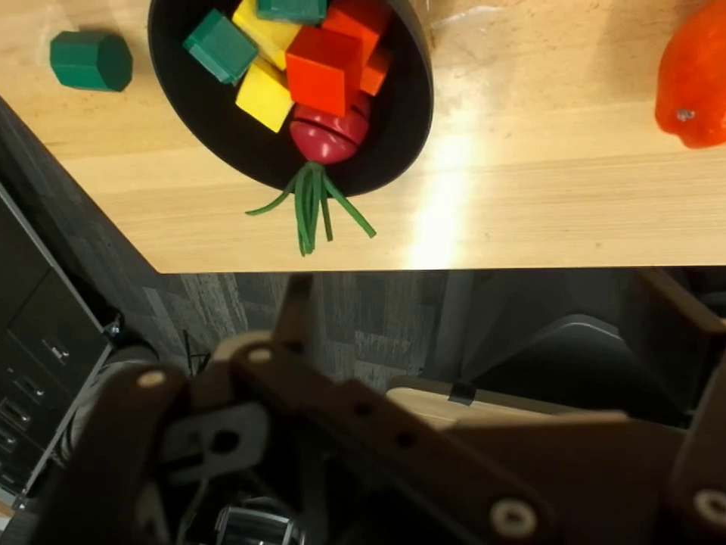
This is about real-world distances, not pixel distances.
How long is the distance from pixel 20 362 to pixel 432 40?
6.503ft

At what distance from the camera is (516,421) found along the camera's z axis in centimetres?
9.2

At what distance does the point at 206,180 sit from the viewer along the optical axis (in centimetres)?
53.1

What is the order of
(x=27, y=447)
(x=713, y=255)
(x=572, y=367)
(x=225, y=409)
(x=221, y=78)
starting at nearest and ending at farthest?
(x=225, y=409)
(x=221, y=78)
(x=713, y=255)
(x=572, y=367)
(x=27, y=447)

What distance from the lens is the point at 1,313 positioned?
5.912ft

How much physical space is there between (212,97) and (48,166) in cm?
163.8

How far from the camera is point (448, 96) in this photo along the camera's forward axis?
0.391m

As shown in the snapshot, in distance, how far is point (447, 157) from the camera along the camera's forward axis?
43.0cm

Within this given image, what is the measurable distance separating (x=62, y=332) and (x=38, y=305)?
0.517 feet

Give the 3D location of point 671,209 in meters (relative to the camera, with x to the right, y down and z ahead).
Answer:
(0.234, -0.048, 0.406)

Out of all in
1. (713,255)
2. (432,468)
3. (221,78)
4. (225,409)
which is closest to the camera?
(432,468)

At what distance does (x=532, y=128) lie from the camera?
390mm

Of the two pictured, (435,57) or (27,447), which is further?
(27,447)

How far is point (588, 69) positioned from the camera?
0.347 metres

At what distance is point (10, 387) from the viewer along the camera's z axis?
1.878m

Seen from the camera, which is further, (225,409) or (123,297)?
(123,297)

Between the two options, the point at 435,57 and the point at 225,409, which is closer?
the point at 225,409

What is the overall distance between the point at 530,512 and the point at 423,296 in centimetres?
172.7

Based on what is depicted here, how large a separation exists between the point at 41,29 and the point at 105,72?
93mm

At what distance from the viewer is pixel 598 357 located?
1052 mm

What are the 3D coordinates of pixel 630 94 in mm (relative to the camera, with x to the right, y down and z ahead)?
(173, -115, 350)

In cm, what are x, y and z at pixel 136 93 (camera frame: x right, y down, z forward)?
(-18.7, -14.8, 47.4)

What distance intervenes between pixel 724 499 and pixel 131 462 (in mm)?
80
